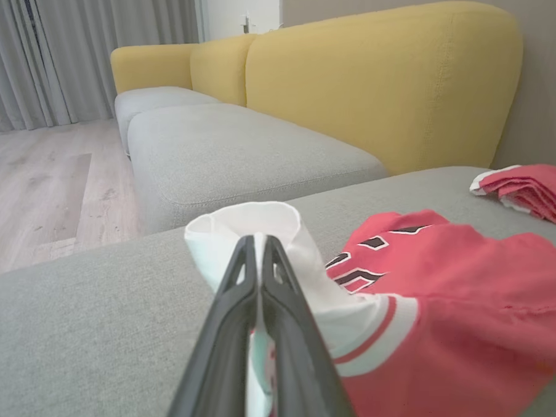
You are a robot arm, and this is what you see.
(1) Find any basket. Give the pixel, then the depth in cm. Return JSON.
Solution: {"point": null, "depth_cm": null}
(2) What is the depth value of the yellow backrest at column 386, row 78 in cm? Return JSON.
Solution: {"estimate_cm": 75.6}
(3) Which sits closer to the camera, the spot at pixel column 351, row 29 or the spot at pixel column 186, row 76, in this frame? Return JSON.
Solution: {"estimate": "spot at pixel column 351, row 29"}
